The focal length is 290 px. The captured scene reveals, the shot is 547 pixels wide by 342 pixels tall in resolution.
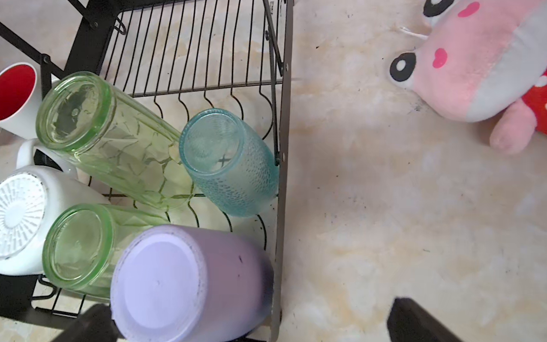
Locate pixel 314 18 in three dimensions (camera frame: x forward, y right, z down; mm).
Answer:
(387, 53, -191)

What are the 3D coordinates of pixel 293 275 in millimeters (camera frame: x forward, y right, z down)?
(294, 18, 97)

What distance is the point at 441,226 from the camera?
0.29 m

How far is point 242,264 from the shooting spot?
8.27 inches

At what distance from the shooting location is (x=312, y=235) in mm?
303

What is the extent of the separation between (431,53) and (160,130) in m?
0.26

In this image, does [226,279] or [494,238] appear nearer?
[226,279]

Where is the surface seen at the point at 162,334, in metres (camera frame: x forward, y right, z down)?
(0.148, -0.059, 0.080)

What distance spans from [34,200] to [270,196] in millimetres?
218

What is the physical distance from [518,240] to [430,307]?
3.69 inches

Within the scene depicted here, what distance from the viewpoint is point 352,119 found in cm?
33.5

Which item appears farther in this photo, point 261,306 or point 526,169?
point 526,169

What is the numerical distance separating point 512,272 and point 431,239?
2.49 inches

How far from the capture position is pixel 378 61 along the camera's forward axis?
351 mm

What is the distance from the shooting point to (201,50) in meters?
0.39

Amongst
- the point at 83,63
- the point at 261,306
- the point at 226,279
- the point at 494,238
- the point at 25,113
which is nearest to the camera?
the point at 226,279

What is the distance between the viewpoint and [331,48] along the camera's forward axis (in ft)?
1.21

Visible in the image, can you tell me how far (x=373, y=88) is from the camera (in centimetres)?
34.2

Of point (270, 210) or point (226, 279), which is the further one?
point (270, 210)

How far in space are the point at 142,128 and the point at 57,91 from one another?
0.07 m

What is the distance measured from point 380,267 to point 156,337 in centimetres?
21.2

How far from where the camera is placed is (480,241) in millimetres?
278

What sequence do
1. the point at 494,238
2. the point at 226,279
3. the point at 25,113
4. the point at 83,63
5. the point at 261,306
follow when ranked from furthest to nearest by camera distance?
the point at 83,63
the point at 25,113
the point at 494,238
the point at 261,306
the point at 226,279
